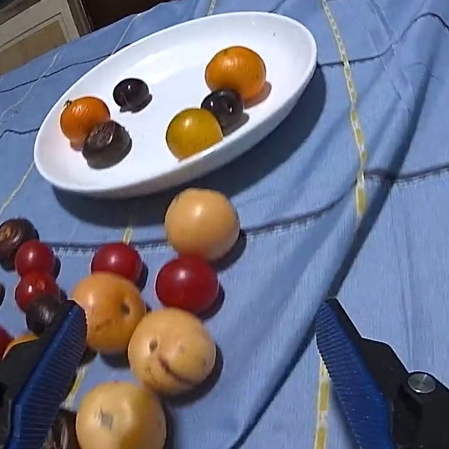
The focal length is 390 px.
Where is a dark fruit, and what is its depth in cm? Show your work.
Pixel: (107, 143)
Edges: (84, 157), (127, 132)
Size in the image = sqrt((127 - 84)^2 + (157 - 132)^2) = 50 px
True size ≈ 4.0 cm
Distance from the camera = focal length * true size / size in the image = 390 * 4.0 / 50 = 31.2 cm
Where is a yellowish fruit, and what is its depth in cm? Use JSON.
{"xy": [121, 419], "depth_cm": 14.2}
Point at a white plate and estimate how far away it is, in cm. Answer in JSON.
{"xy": [170, 58], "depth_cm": 40.1}
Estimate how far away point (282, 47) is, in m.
0.329
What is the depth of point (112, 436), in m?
0.139
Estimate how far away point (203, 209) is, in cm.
20.2
